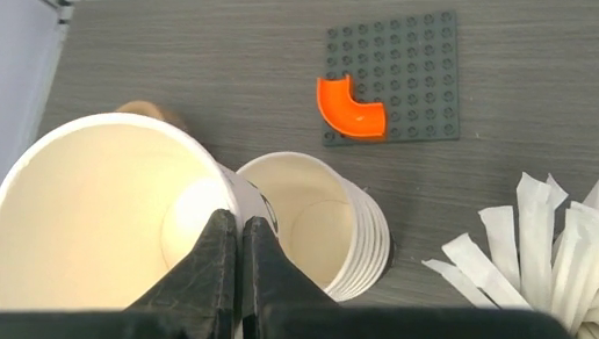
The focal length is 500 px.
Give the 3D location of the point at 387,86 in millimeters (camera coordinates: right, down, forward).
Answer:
(83, -81, 497)

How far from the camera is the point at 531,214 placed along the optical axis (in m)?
0.243

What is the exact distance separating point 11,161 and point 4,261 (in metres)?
0.652

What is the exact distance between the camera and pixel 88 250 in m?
0.178

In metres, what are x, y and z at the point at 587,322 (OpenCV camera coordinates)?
(0.172, 0.092, 0.318)

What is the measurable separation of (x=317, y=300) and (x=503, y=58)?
0.445m

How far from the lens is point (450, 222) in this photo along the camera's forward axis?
45.6 centimetres

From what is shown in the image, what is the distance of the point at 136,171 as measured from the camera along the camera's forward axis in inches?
7.11

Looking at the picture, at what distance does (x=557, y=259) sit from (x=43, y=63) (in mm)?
715

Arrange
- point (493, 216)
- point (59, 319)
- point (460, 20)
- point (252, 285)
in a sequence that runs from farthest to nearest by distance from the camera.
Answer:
point (460, 20) → point (493, 216) → point (252, 285) → point (59, 319)

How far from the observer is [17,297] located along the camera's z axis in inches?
6.03

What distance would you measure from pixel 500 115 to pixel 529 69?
1.90 inches

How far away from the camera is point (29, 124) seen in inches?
26.77

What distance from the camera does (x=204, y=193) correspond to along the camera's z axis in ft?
0.662

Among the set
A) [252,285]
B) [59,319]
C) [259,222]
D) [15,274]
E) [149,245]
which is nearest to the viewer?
[59,319]

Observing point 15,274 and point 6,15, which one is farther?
point 6,15

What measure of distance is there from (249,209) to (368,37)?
1.334ft

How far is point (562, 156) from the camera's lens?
439mm

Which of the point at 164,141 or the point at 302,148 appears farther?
the point at 302,148

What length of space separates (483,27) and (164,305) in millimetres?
476

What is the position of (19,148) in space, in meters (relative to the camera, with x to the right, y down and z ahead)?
(-0.409, -0.031, 0.695)

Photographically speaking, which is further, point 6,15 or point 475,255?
point 6,15

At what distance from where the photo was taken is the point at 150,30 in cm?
63.2
